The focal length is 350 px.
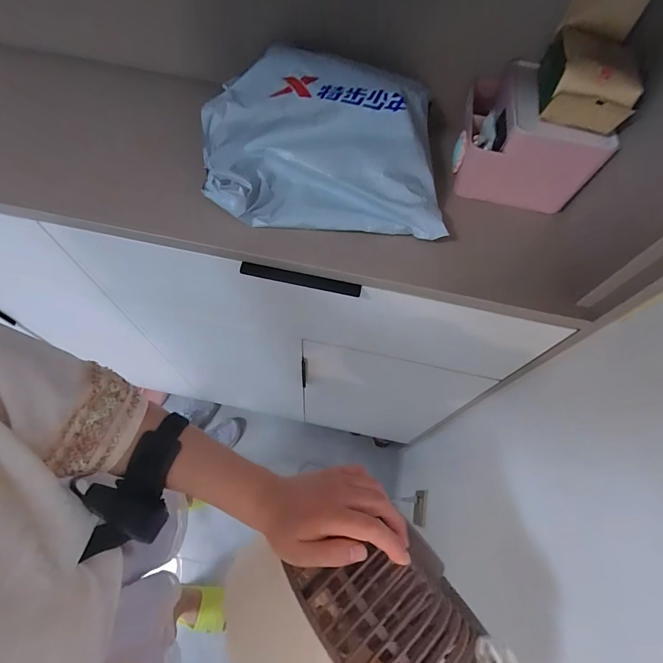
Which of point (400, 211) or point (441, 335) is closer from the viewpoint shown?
point (400, 211)

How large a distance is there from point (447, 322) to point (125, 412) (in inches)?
15.06

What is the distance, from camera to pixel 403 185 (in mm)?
420

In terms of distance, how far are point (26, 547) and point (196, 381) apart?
2.224 ft

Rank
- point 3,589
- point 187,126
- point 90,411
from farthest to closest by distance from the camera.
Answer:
point 187,126 > point 90,411 > point 3,589

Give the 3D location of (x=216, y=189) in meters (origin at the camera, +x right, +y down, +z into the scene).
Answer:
(-0.133, -0.165, 0.412)

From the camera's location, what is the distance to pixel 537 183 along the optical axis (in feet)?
1.464

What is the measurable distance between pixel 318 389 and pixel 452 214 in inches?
19.32

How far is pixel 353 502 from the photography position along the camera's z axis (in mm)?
315

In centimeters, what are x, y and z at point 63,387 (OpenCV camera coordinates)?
(-21.2, 4.5, 28.1)

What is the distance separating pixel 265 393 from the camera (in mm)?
929

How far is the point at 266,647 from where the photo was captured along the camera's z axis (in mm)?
317

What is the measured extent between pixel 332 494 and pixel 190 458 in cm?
13.7

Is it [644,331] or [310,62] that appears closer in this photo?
[310,62]

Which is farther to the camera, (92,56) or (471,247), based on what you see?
(92,56)

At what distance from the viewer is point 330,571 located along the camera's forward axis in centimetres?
30.6

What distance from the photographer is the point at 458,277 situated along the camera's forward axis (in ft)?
1.510

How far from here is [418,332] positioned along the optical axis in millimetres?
516

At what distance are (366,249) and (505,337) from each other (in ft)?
0.732

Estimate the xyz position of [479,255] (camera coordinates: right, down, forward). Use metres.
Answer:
(0.189, -0.097, 0.453)

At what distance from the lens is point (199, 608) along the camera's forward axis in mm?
1023

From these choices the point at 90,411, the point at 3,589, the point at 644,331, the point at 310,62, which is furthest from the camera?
the point at 644,331

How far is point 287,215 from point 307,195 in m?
0.039
